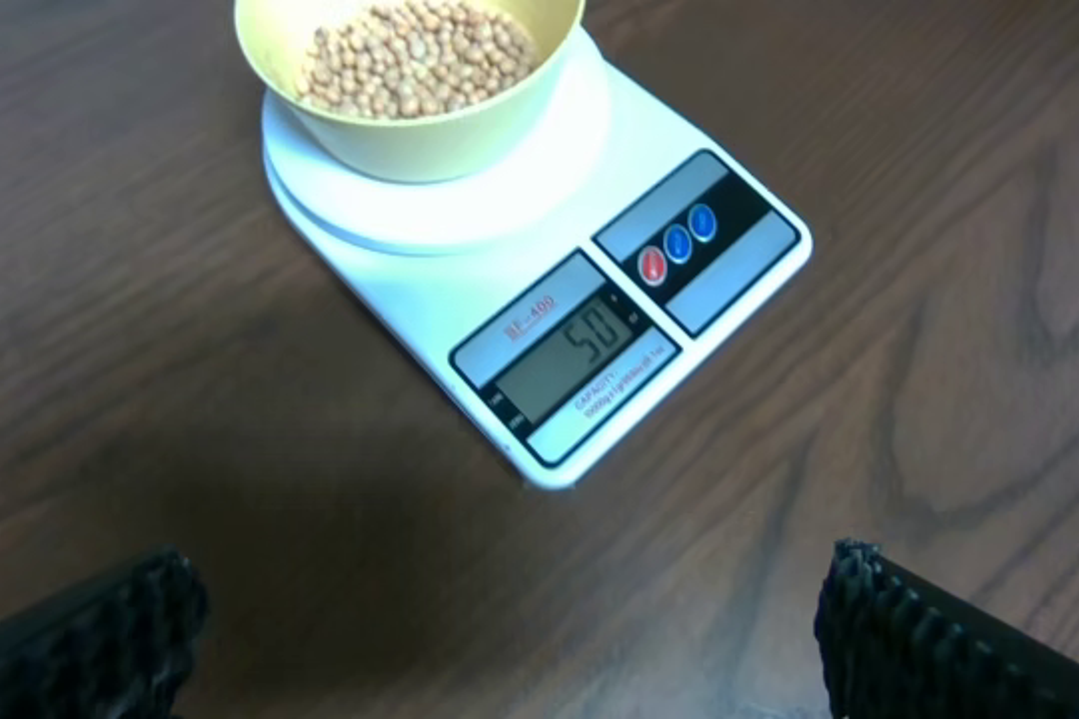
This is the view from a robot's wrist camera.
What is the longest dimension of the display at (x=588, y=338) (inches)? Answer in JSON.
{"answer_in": 2.0}
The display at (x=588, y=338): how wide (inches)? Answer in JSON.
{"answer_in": 0.8}
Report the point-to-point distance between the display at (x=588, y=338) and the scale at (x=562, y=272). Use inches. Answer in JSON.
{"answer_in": 1.1}
